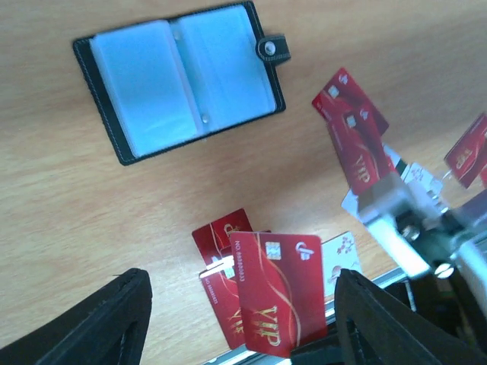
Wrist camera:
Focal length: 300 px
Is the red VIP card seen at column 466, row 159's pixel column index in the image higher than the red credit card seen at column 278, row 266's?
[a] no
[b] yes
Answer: b
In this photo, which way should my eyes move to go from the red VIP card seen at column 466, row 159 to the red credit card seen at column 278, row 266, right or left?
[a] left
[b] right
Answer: a
